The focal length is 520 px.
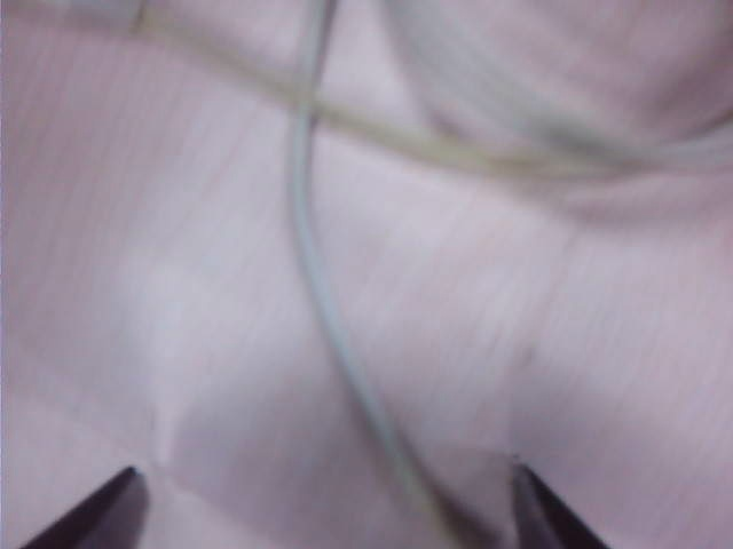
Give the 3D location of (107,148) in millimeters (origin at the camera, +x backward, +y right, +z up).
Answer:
(-98, -51, 24)

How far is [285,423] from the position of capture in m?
0.099

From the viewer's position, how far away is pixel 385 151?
0.307 ft

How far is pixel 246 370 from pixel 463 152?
0.187ft

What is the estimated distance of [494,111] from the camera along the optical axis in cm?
9.2

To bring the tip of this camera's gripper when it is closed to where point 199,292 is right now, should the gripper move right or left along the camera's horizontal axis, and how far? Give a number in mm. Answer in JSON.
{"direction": "left", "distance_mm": 24}

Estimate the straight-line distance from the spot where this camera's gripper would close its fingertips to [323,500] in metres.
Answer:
0.007

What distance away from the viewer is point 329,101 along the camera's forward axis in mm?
94

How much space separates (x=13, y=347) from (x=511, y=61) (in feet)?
0.357

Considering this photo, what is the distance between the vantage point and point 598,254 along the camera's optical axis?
9.2 cm

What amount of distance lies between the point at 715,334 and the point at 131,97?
4.47 inches

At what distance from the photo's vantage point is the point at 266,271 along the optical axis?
0.319ft

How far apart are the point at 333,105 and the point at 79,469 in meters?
0.087

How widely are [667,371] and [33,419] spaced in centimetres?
12.1

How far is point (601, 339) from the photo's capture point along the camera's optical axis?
0.093m

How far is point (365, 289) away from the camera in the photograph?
3.77 inches

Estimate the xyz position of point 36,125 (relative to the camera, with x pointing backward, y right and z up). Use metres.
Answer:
(-0.099, -0.065, 0.029)

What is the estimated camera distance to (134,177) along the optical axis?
98mm

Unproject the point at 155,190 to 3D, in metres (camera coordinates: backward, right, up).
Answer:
(-0.098, -0.042, 0.016)

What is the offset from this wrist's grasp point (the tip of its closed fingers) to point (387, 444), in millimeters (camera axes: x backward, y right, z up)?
(-3, 11, 6)

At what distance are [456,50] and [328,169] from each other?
31 mm
